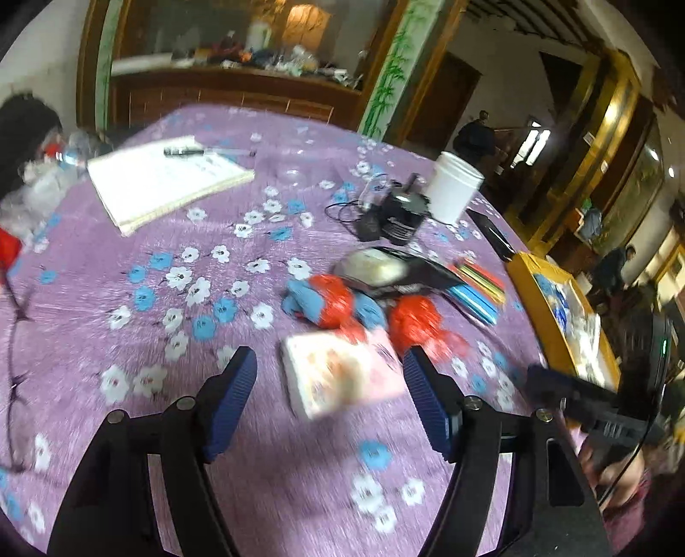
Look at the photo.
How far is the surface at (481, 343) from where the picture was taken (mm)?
About 246 millimeters.
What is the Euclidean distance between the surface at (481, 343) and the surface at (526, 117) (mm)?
About 5316 millimeters.
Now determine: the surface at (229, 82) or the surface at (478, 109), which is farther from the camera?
The surface at (478, 109).
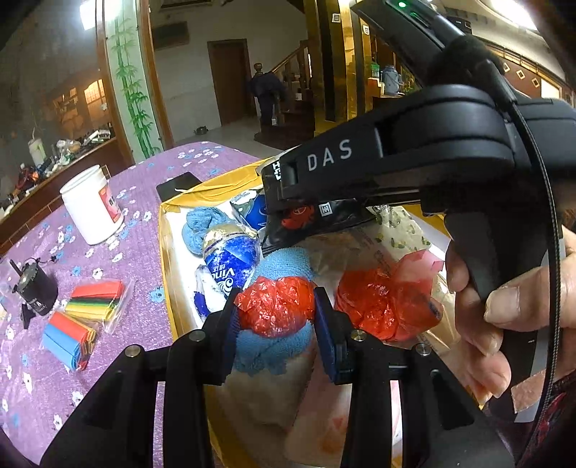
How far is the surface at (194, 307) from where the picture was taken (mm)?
About 170 millimeters.
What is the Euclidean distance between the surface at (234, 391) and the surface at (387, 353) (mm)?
About 93 millimeters.
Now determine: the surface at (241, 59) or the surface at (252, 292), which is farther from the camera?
The surface at (241, 59).
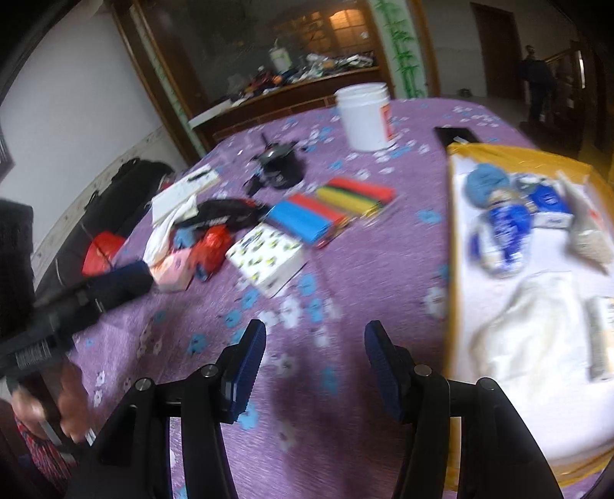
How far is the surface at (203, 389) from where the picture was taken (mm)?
About 64 millimeters.
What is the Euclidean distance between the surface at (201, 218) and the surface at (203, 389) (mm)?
About 249 millimeters.
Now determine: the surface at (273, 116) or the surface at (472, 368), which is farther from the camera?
The surface at (273, 116).
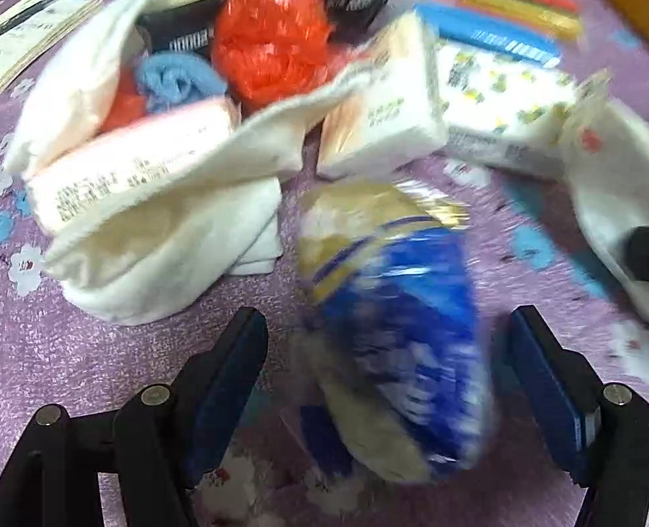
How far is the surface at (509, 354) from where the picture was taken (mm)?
About 110 millimeters.
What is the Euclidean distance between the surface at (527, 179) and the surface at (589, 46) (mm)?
About 143 millimeters.
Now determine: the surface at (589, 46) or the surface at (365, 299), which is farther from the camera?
The surface at (589, 46).
